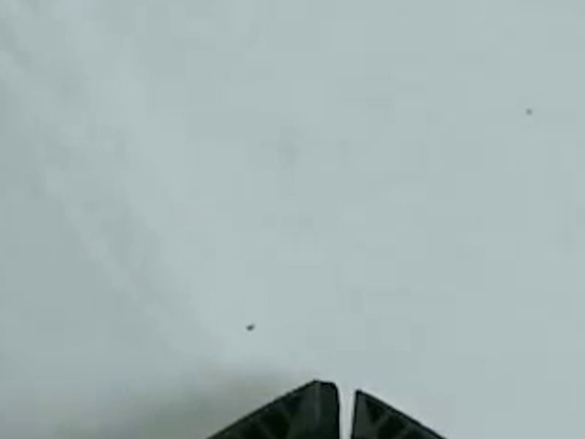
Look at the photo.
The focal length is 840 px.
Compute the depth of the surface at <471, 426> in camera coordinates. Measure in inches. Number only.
5.1
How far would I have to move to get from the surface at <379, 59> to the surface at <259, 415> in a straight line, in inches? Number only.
2.3
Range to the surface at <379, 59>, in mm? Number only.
137
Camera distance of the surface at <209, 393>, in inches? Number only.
5.2
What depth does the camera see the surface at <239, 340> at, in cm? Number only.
13.4
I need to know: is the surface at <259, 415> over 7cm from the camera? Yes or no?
yes
